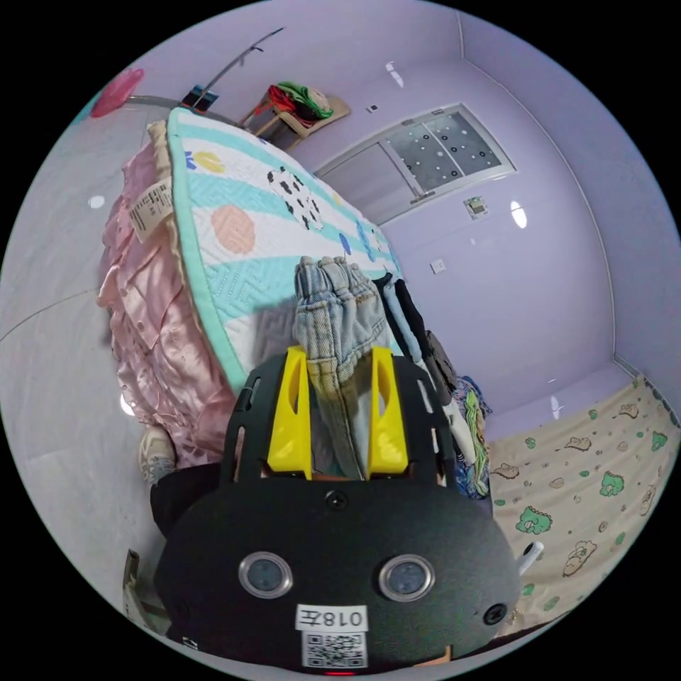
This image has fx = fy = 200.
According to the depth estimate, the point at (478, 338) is 72.3 inches from the camera.
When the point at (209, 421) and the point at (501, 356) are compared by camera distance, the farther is the point at (501, 356).
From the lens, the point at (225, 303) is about 8.6 inches away.
